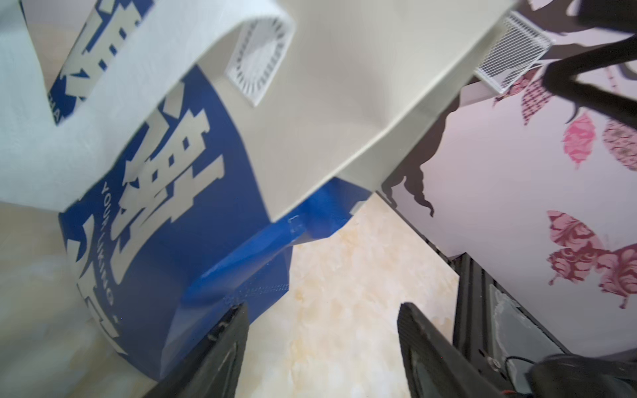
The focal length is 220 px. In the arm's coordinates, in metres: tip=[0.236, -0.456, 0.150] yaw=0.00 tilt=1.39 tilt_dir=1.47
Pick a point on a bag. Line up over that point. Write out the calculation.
Bag: at (244, 170)
Going straight down, the gripper lands at: (233, 393)
Offset right in the image: about -0.050 m (measured in the arm's xy plane; from this camera angle, the point appears right of the landing spot)
Offset up in the image: about 0.015 m
Image right, in the arm's axes = (cos(yaw), sin(yaw)) = (cos(0.00), sin(0.00)) = (1.000, 0.000)
Image up, in the arm's axes = (-sin(yaw), cos(yaw)) = (0.000, 1.000)
Move = offset right * image right + offset up * image up = -0.050 * (1.000, 0.000) + 0.015 * (0.000, 1.000) = (-0.050, 0.015) m
Goal = tip + move = (0.236, -0.456) + (-0.050, 0.015) = (0.186, -0.441) m
Length of the move = sqrt((-0.050)^2 + 0.015^2) = 0.052 m
Lined up before the move (within 0.02 m)? 0.052 >= 0.02, so no
